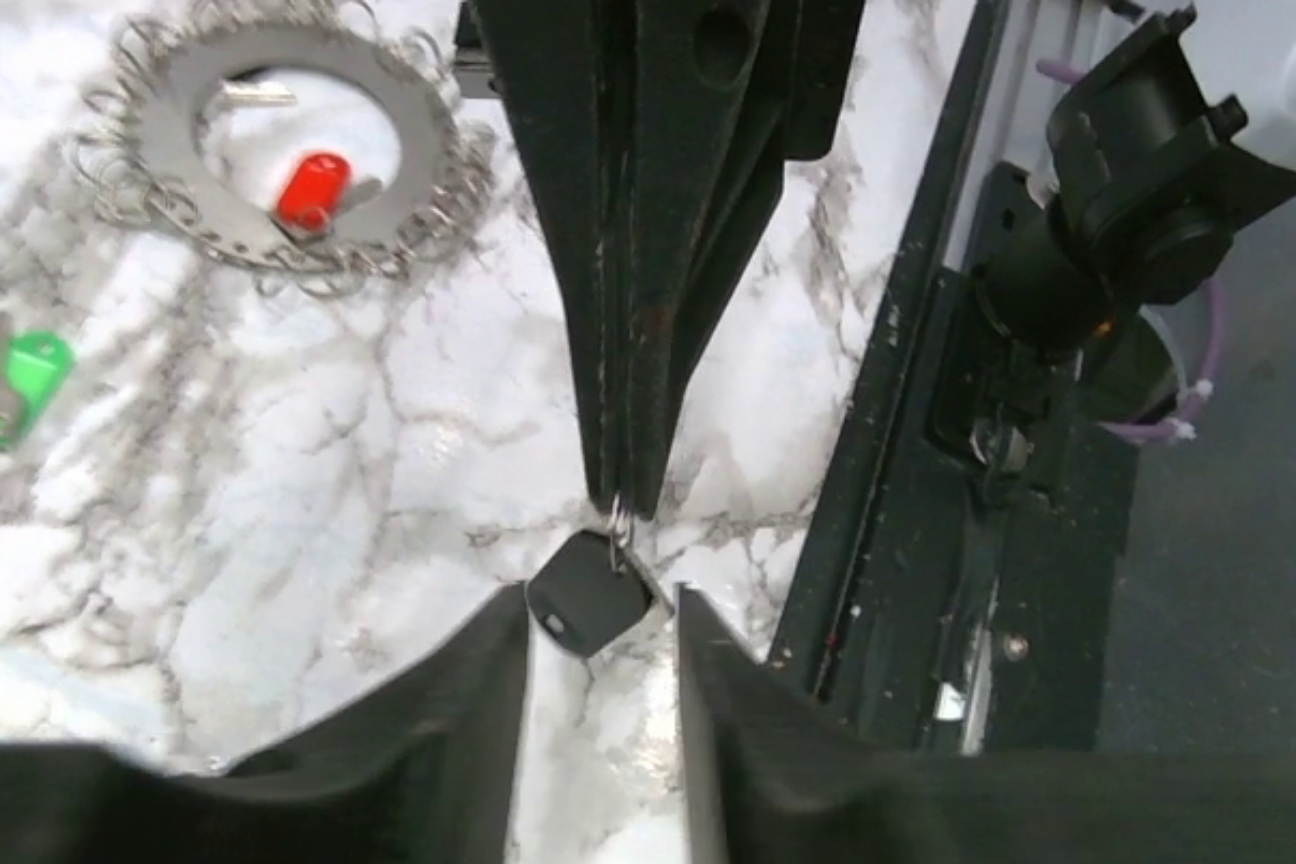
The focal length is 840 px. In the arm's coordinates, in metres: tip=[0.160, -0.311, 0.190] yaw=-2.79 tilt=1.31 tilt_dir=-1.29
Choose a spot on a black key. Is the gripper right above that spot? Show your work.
Black key: at (589, 594)
Where the gripper would land: (584, 634)
Gap right in the image ≈ 0.000 m
Gap up in the image ≈ 0.008 m
Image right, in the arm's axes = (cos(yaw), sin(yaw)) = (cos(-2.79), sin(-2.79)) = (-0.939, -0.344)
Image up, in the arm's axes = (-sin(yaw), cos(yaw)) = (0.344, -0.939)
Move = gap right × image right + gap up × image up = 0.000 × (-0.939, -0.344) + 0.008 × (0.344, -0.939) = (0.003, -0.008) m
Goal = tip + move = (0.160, -0.311) + (0.003, -0.008) = (0.163, -0.319) m
Distance to move = √(0.003² + (-0.008)²) = 0.009 m
Lined up (within 0.02 m)? 0.009 < 0.02, so yes
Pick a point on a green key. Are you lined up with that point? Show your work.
Green key: at (26, 383)
Where the gripper would land: (584, 634)
Gap right in the image ≈ -0.182 m
Gap up in the image ≈ 0.122 m
Image right, in the arm's axes = (cos(yaw), sin(yaw)) = (cos(-2.79), sin(-2.79)) = (-0.939, -0.344)
Image up, in the arm's axes = (-sin(yaw), cos(yaw)) = (0.344, -0.939)
Move = gap right × image right + gap up × image up = -0.182 × (-0.939, -0.344) + 0.122 × (0.344, -0.939) = (0.213, -0.052) m
Goal = tip + move = (0.160, -0.311) + (0.213, -0.052) = (0.373, -0.363) m
Distance to move = √(0.213² + (-0.052)²) = 0.219 m
Lined up (within 0.02 m)? 0.219 ≥ 0.02, so no
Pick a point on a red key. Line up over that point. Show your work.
Red key: at (310, 188)
Where the gripper would land: (584, 634)
Gap right in the image ≈ -0.099 m
Gap up in the image ≈ 0.228 m
Image right, in the arm's axes = (cos(yaw), sin(yaw)) = (cos(-2.79), sin(-2.79)) = (-0.939, -0.344)
Image up, in the arm's axes = (-sin(yaw), cos(yaw)) = (0.344, -0.939)
Move = gap right × image right + gap up × image up = -0.099 × (-0.939, -0.344) + 0.228 × (0.344, -0.939) = (0.171, -0.180) m
Goal = tip + move = (0.160, -0.311) + (0.171, -0.180) = (0.331, -0.491) m
Distance to move = √(0.171² + (-0.180)²) = 0.248 m
Already lined up (within 0.02 m)? 0.248 ≥ 0.02, so no
